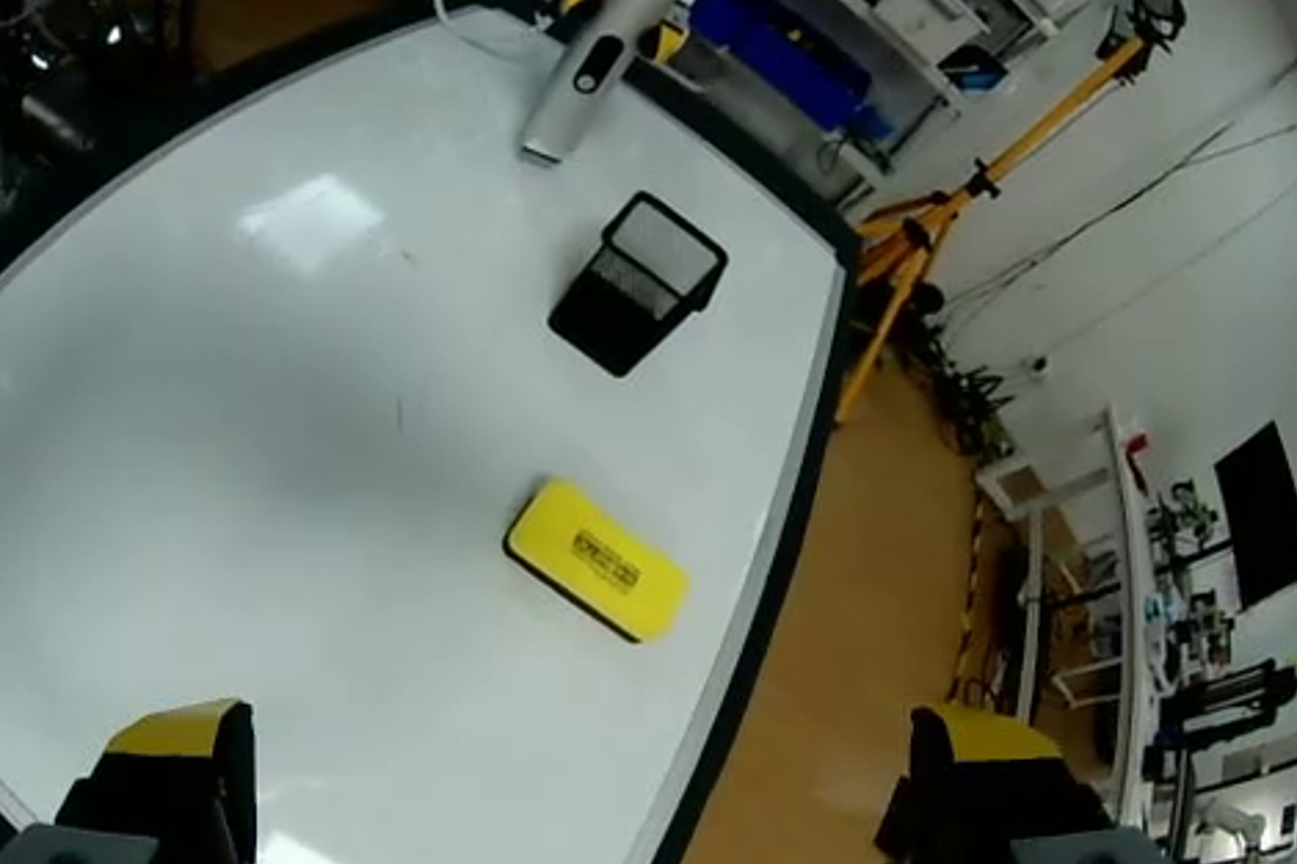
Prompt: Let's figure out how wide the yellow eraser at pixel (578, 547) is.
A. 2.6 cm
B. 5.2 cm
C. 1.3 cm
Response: B. 5.2 cm

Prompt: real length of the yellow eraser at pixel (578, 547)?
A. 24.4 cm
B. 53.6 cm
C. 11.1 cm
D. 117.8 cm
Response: C. 11.1 cm

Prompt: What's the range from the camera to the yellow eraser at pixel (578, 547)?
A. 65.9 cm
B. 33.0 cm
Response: B. 33.0 cm

